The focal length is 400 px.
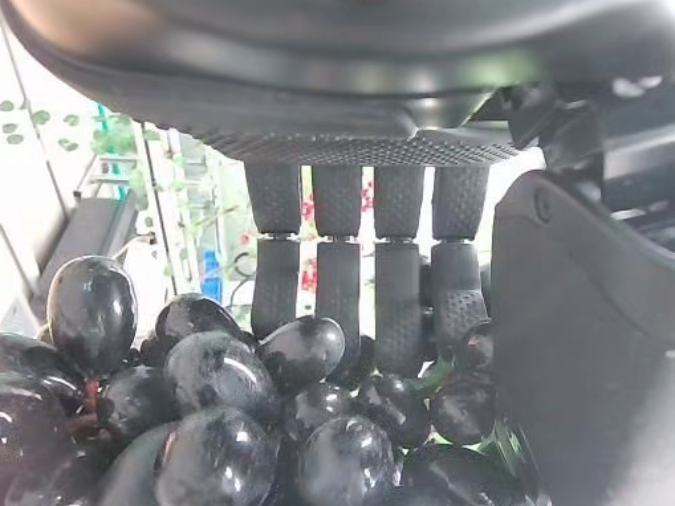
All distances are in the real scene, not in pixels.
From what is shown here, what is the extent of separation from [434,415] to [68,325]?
8.3 centimetres

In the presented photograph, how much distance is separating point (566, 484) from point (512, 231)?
47 millimetres

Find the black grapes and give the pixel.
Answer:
(220, 444)

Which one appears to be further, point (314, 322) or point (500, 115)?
point (314, 322)

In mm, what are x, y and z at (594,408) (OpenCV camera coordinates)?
(40, 24, 59)

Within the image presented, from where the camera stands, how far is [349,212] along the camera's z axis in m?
0.14

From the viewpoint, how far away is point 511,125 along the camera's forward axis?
0.213ft

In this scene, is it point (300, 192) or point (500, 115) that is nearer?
point (500, 115)

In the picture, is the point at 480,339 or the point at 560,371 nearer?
the point at 560,371

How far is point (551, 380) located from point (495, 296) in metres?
0.02

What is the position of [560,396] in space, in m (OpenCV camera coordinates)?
(0.038, 0.024, 0.065)

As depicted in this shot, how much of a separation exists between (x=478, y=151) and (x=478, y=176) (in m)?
0.04

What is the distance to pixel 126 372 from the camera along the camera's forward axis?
0.09 metres

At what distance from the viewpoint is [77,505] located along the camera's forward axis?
0.07m

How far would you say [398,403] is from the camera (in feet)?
0.29

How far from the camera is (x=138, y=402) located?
0.08 metres

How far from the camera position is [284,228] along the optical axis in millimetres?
137

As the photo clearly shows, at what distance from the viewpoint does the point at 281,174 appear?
0.12 meters
